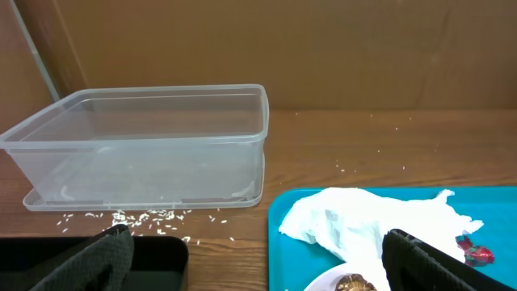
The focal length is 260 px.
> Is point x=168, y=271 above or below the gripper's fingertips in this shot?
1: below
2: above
1: below
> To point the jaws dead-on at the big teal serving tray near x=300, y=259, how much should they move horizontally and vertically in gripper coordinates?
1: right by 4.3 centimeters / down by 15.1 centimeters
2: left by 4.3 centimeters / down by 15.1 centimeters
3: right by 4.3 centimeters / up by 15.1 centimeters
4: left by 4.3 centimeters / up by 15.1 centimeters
1: right by 4.3 centimeters / down by 15.1 centimeters
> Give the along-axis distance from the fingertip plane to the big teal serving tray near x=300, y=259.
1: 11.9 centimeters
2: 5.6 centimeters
1: 11.9 centimeters
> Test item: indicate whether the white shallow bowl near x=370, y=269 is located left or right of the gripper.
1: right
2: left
1: right
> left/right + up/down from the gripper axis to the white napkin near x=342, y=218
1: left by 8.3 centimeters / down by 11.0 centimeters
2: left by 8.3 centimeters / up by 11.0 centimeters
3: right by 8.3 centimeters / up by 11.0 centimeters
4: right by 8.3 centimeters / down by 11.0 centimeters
4: right by 8.3 centimeters / down by 11.0 centimeters
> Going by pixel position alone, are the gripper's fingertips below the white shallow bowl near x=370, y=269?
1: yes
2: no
2: no
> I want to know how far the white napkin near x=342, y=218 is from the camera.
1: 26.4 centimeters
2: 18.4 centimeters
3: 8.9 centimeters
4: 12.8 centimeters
1: 26.4 centimeters
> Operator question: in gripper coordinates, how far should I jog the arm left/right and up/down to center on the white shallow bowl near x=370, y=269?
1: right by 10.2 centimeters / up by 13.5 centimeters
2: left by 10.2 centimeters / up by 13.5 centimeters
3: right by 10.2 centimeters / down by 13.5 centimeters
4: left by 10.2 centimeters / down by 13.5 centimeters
3: right by 10.2 centimeters / down by 13.5 centimeters
